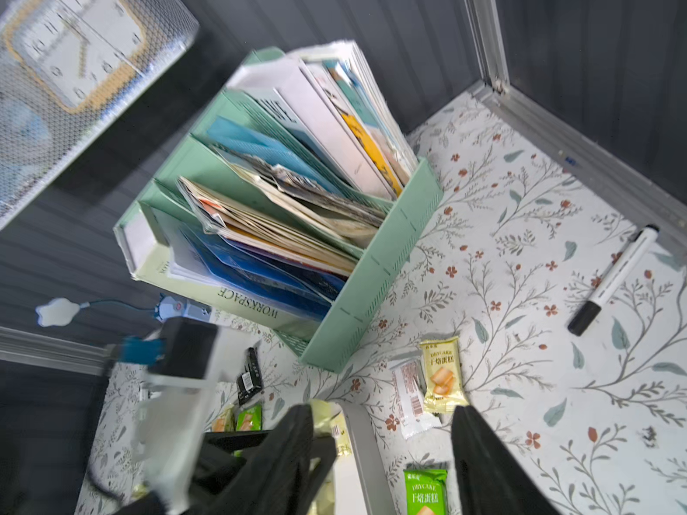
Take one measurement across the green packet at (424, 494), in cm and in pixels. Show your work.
Real size ≈ 4.3 cm
Edges: (406, 494), (445, 494)
Size in the image = 445 - 406 = 39 px
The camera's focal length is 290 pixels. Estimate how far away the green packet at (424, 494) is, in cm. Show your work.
Depth = focal length · real size / size in the image = 290 · 4.3 / 39 = 32.0 cm
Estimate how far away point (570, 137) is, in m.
0.468
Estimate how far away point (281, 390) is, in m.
0.501
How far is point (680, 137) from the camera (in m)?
0.320
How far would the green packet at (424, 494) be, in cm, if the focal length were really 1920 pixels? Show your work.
Depth = focal length · real size / size in the image = 1920 · 4.3 / 39 = 211.7 cm
